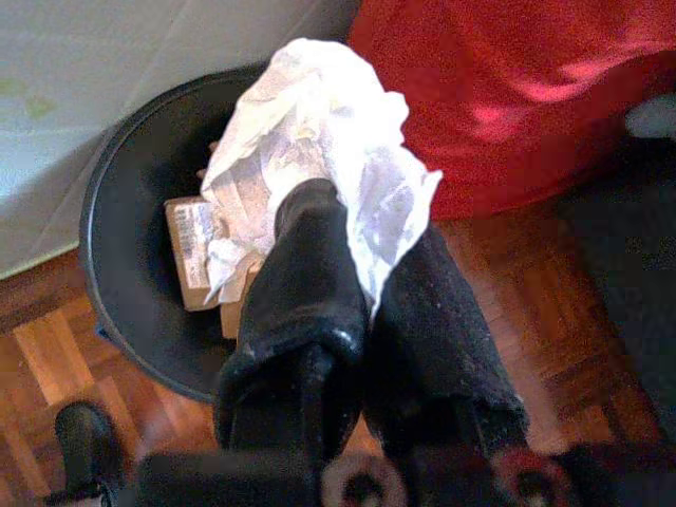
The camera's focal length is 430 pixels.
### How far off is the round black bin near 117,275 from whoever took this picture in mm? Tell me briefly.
It's 373 mm away.

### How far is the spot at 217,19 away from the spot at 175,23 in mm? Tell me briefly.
approx 29 mm

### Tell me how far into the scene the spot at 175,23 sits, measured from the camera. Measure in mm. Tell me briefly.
Around 268 mm.

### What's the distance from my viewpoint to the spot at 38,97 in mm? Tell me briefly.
Its depth is about 274 mm.

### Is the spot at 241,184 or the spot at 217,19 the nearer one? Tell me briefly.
The closer one is the spot at 241,184.

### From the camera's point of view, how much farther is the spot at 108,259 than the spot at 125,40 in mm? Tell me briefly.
Approximately 102 mm.

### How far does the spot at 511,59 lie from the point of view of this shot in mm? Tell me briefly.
228 mm or so.

